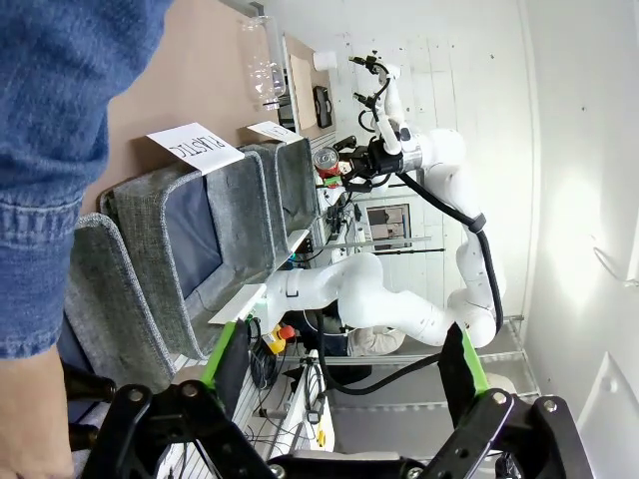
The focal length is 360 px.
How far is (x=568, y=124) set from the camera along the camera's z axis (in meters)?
2.79

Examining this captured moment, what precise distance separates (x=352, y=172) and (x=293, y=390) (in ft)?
2.68

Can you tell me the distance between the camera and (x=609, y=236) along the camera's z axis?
242.2 cm

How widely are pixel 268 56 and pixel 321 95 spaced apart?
160.9 cm

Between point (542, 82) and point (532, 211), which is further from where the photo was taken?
point (532, 211)

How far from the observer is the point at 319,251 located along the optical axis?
87.40 inches

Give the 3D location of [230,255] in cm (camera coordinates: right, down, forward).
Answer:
(-16.3, 2.0, 64.8)

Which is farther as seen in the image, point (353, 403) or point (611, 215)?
point (353, 403)

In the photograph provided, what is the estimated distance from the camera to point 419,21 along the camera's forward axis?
10.147ft

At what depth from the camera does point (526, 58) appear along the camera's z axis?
9.952 feet

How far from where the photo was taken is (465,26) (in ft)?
9.93

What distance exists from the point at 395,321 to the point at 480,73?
336.1cm

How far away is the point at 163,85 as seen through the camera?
18.87 inches

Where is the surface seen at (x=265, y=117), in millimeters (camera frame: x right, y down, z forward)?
(-140, -329, 889)

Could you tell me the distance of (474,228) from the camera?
0.80 metres

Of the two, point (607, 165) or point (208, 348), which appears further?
point (607, 165)

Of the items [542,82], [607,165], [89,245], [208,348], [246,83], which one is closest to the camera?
[89,245]

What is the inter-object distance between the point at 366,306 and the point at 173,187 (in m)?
0.63

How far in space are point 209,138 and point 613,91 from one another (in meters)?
3.17

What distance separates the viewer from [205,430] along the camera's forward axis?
86 millimetres

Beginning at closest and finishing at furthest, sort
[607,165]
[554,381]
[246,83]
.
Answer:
[246,83] → [607,165] → [554,381]

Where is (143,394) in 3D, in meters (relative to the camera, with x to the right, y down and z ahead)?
(-0.054, 0.046, 0.096)

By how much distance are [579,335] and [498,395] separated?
155.63 inches
